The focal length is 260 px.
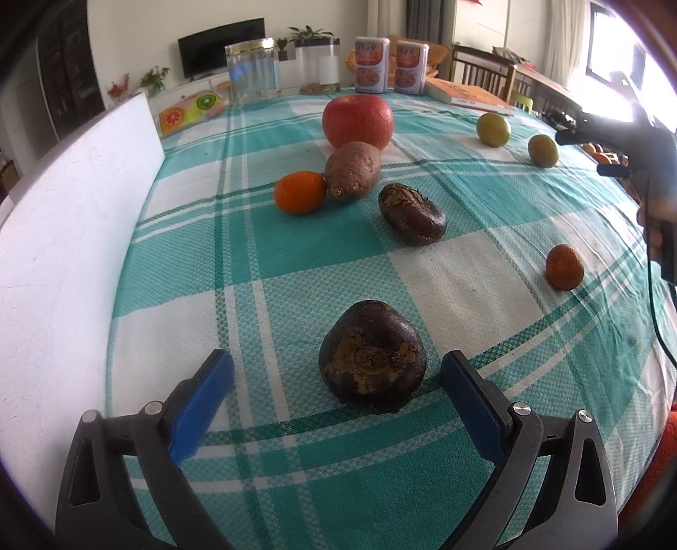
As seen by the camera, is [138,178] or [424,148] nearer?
[138,178]

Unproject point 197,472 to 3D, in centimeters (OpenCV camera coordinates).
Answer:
(-6.0, 8.4, 7.9)

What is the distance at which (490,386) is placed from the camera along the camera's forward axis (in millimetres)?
77

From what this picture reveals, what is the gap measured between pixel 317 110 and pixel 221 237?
276 millimetres

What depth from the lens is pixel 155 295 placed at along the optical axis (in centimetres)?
13.5

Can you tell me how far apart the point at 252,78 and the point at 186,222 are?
1.123 ft

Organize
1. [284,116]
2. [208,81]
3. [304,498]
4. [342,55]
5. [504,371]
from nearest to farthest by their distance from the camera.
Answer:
1. [304,498]
2. [504,371]
3. [284,116]
4. [342,55]
5. [208,81]

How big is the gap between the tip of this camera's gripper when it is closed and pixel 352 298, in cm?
2.7

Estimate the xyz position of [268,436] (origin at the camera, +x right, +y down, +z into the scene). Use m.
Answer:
(-0.028, 0.066, 0.093)

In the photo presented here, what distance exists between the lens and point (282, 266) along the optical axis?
0.15 meters

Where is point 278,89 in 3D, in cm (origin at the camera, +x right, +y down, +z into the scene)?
(-10.0, -33.4, 36.1)

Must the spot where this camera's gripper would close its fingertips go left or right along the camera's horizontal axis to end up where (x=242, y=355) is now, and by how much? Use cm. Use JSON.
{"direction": "left", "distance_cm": 4.4}

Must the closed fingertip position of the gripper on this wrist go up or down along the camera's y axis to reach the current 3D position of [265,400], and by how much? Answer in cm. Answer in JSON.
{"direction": "down", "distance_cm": 1.8}

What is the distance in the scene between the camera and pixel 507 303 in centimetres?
12.8

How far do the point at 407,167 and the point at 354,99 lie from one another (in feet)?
0.26

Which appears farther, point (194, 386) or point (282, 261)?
point (282, 261)

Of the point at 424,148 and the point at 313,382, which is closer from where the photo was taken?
the point at 313,382

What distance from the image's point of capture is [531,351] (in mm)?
109

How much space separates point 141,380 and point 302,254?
0.12 metres

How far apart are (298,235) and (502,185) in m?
0.21

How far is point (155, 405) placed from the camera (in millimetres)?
63

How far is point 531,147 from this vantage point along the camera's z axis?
0.814 feet

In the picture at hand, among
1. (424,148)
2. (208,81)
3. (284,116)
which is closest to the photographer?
(424,148)

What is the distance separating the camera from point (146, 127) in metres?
0.20

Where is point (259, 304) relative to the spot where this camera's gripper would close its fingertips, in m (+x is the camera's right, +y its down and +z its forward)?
(-0.039, -0.022, 0.001)

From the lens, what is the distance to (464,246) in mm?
156

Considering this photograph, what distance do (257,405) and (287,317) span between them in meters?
0.05
